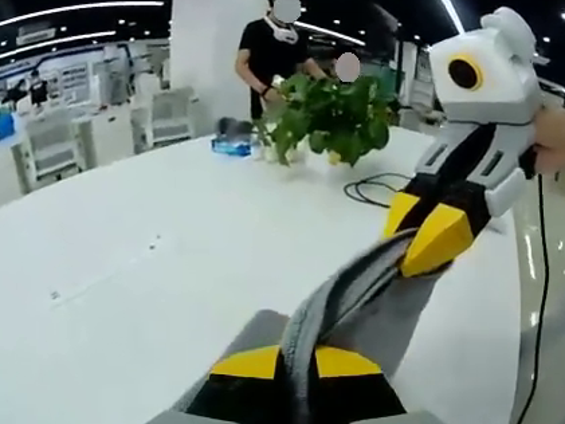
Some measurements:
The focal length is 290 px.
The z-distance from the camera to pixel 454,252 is 14.1 cm.
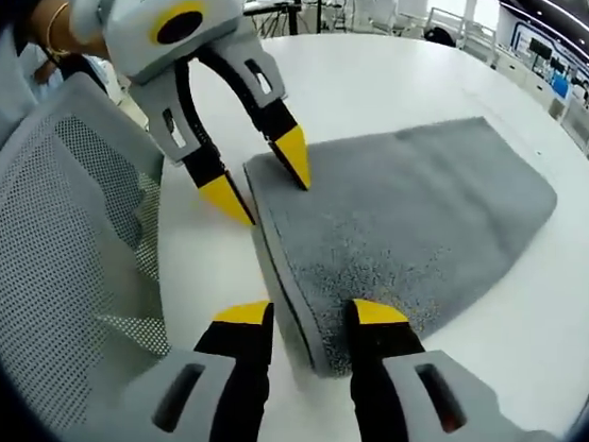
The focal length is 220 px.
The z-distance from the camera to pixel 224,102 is 28.6 cm.
